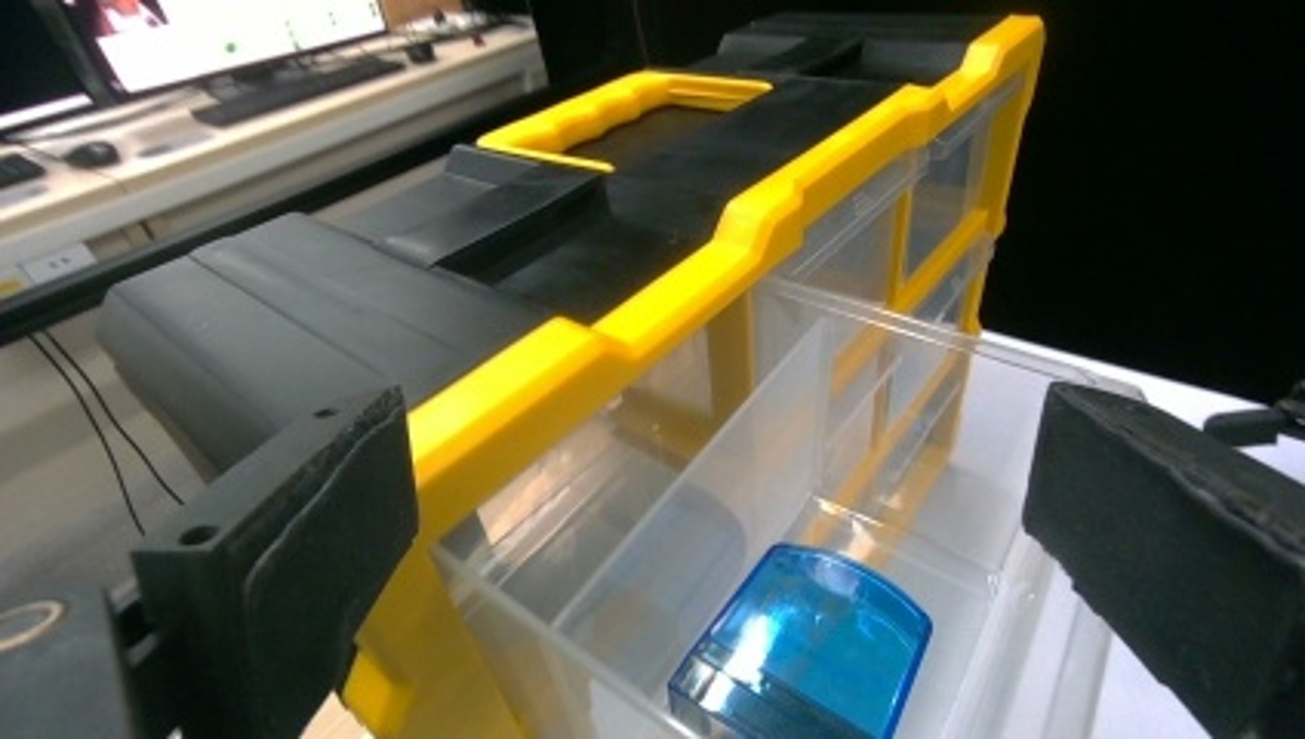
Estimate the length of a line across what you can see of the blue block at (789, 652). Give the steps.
Actual span ≈ 5.1 cm
Opposite edges: (712, 622), (907, 698)
Apparent span = √((907 - 712)² + (698 - 622)²) = 209 px
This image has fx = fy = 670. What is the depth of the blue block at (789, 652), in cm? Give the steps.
Depth = focal length · actual span / apparent span = 670 · 5.1 / 209 = 16.3 cm
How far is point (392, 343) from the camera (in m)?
0.153
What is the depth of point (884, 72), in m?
0.318
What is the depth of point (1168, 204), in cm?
60.1
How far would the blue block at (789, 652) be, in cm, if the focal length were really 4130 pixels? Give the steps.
Depth = focal length · actual span / apparent span = 4130 · 5.1 / 209 = 100.8 cm
